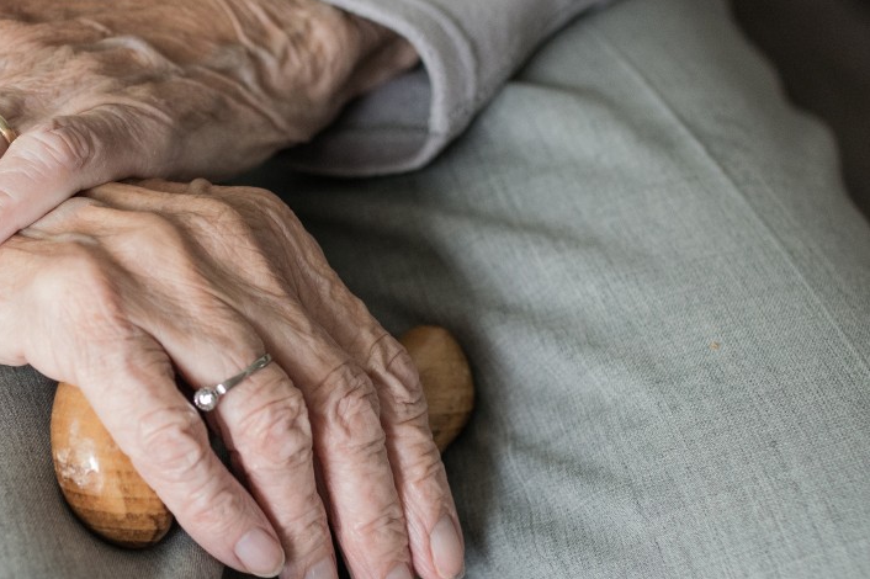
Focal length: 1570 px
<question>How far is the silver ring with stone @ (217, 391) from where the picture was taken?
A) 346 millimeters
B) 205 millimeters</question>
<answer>A</answer>
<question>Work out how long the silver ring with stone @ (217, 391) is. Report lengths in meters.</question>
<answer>0.020 meters</answer>
